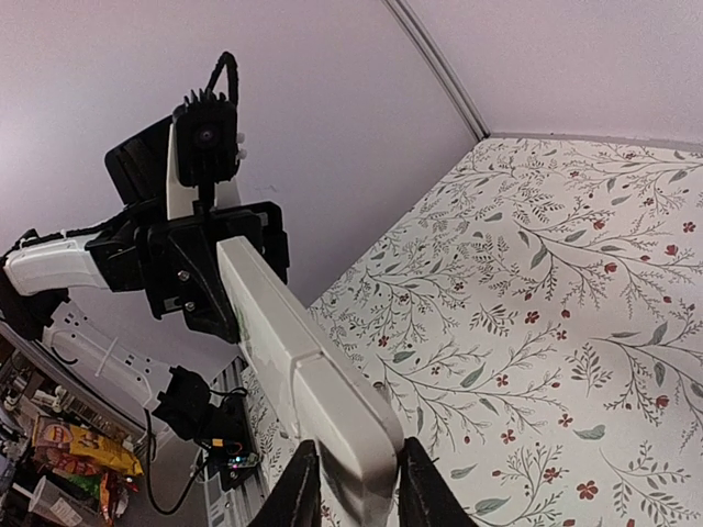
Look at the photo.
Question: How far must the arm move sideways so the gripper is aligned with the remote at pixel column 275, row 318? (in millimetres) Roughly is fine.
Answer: Left 27 mm

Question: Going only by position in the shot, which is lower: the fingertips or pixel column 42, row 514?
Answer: Pixel column 42, row 514

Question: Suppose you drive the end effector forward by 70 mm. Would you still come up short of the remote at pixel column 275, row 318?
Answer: No

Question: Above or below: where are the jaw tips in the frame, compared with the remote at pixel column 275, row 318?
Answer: Below

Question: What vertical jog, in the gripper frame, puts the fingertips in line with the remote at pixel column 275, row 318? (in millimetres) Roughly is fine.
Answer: Up 19 mm

